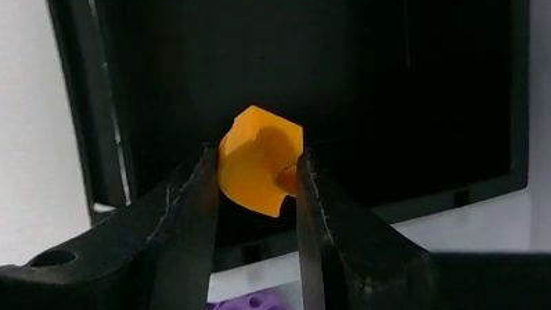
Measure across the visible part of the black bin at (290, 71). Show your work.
Actual size ≈ 18.3 cm
Edge pixels: (65, 89), (529, 53)
Size in the image = sqrt((529 - 65)^2 + (89 - 53)^2) = 465 px
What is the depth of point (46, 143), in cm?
24.0
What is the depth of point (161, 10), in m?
0.242
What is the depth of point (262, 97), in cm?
26.6
